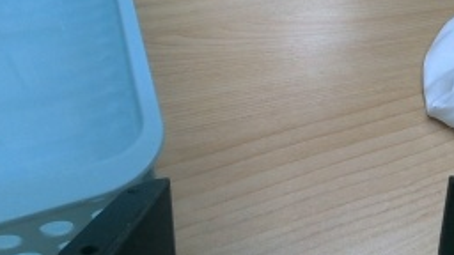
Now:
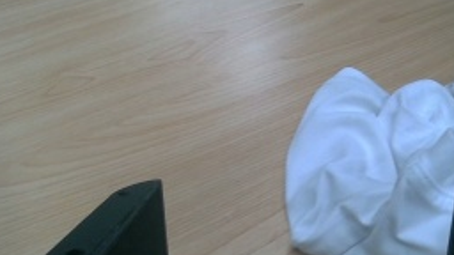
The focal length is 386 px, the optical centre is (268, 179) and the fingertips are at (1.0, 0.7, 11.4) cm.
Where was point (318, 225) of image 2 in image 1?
out of view
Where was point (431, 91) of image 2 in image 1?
out of view
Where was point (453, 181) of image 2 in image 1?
out of view
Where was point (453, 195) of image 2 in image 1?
out of view
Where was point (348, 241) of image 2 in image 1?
out of view
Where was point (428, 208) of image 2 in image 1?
out of view
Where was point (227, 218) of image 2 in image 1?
[378, 91]
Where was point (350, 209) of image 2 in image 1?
out of view
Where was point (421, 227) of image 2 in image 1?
out of view
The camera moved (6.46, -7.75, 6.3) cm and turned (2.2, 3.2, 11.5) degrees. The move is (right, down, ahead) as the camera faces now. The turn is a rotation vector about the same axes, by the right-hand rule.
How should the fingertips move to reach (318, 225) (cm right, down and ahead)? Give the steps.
In image 1: out of view, so can't triangulate
Depth by eye ~ 17.0 cm
Right of the camera = (x - centre x) * depth / focal length = (318 - 268) * 17.0 / 386 = 2.2 cm
Down from the camera = (y - centre y) * depth / focal length = (225 - 179) * 17.0 / 386 = 2.0 cm
From the fingertips = (right, down, depth) - fingertips = (2.2, 2.0, 17.0) - (1.0, 0.7, 11.4) = (1.2, 1.3, 5.6) cm
Is that point where the fingertips would close? no
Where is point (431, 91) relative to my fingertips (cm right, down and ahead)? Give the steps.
In image 1: out of view, so can't triangulate
Depth by eye ~ 21.5 cm
Right of the camera = (x - centre x) * depth / focal length = (431 - 268) * 21.5 / 386 = 9.1 cm
Down from the camera = (y - centre y) * depth / focal length = (91 - 179) * 21.5 / 386 = -4.9 cm
From the fingertips = (right, down, depth) - fingertips = (9.1, -4.9, 21.5) - (1.0, 0.7, 11.4) = (8.1, -5.6, 10.1) cm
Is that point where the fingertips would close? no
